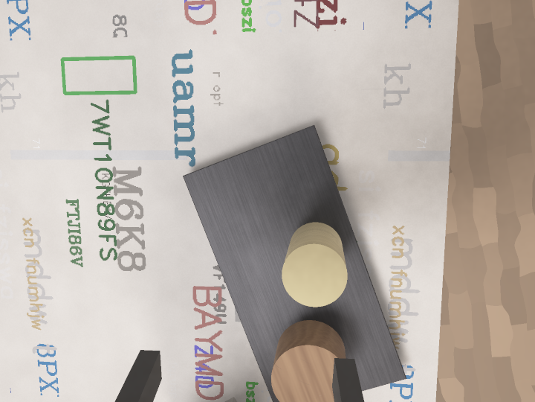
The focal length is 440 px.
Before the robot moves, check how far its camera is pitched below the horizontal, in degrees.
79

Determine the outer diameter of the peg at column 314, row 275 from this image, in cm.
3

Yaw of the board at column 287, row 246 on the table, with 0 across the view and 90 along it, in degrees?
69

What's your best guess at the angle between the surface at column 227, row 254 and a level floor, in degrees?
0

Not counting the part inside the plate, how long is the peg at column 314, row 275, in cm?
5

